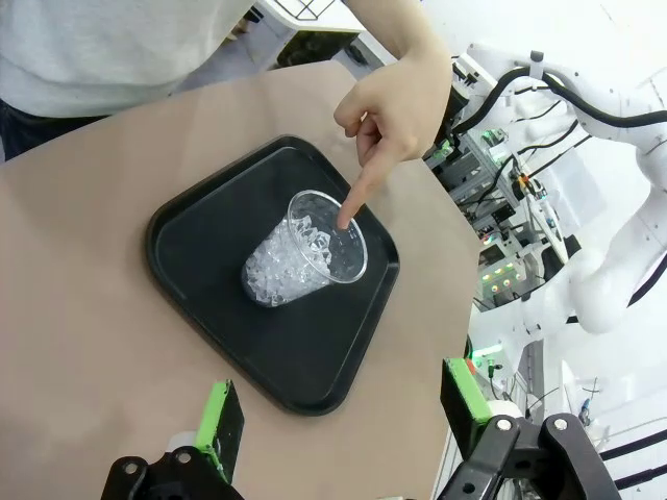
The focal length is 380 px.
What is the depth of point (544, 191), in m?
2.199
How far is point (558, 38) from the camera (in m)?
2.878
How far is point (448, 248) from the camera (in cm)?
76.2
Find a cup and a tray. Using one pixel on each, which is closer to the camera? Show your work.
Cup: pixel (306, 254), depth ≈ 30.8 cm
Tray: pixel (302, 348), depth ≈ 39.4 cm
Depths: 30.8 < 39.4
Closer to the camera: cup
